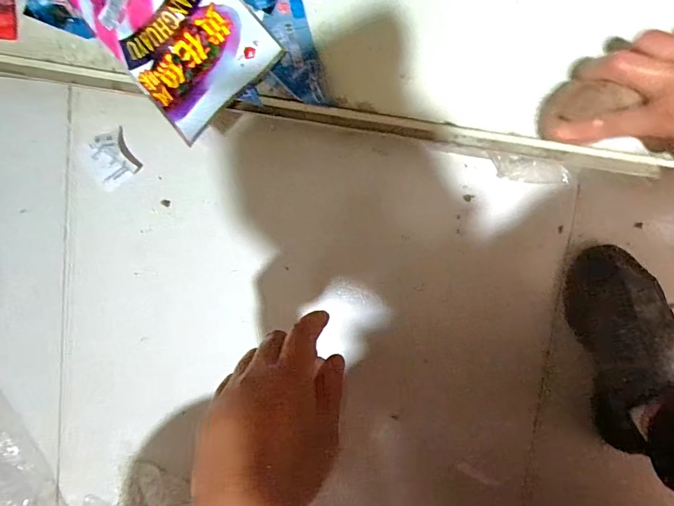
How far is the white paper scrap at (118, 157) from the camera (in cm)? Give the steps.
Endpoints: (98, 134), (124, 182)
Real span ≈ 6.4 cm
Span in the image = sqrt((124 - 98)^2 + (182 - 134)^2) = 55 px
Focal length ≈ 430 px
Distance from the camera = focal length * real span / span in the image = 430 * 6.4 / 55 = 50.0 cm
